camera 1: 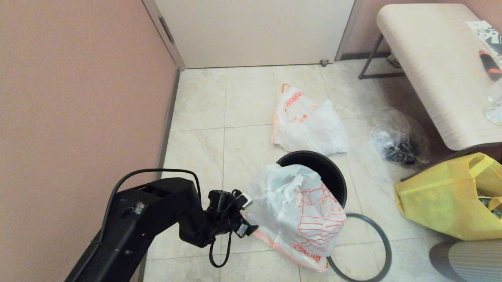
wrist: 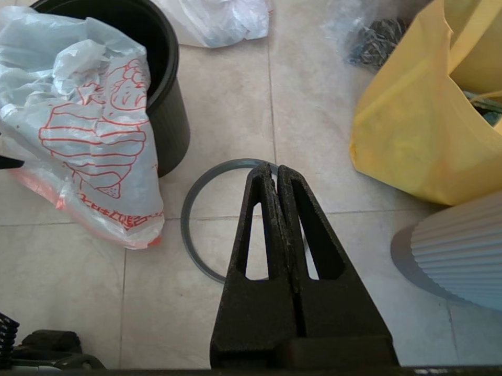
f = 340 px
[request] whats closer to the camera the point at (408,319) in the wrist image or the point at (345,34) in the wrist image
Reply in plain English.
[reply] Going with the point at (408,319) in the wrist image.
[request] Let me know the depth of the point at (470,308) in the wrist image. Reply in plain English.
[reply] About 63.3 cm.
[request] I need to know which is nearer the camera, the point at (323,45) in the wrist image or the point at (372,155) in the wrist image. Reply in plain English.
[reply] It's the point at (372,155) in the wrist image.
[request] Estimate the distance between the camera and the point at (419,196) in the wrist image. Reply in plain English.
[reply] The point at (419,196) in the wrist image sits about 59.8 cm away.
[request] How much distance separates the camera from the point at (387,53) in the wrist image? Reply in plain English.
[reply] Depth: 70.1 cm.
